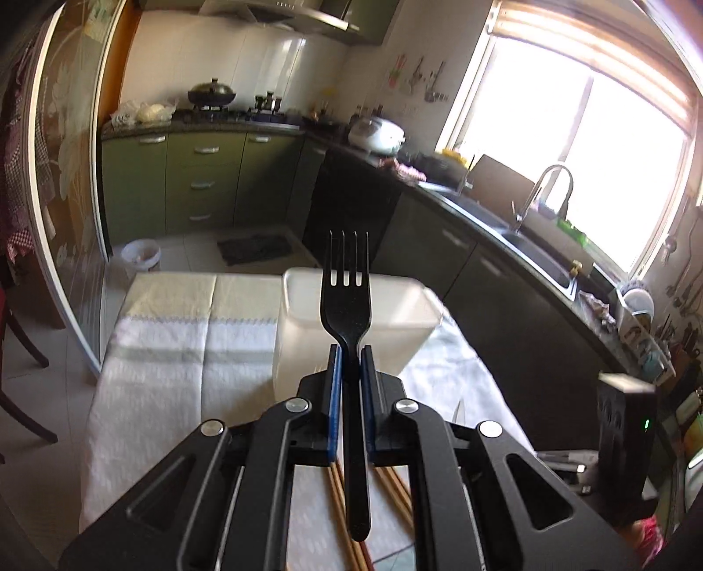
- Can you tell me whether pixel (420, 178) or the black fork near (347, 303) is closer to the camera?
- the black fork near (347, 303)
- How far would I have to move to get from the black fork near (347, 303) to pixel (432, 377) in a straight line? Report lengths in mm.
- 308 millimeters
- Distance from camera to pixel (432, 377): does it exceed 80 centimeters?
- no
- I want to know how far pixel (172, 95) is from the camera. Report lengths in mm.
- 1160 millimeters
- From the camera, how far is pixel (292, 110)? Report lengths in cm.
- 180 centimeters
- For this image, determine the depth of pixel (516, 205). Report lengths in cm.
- 112 centimeters
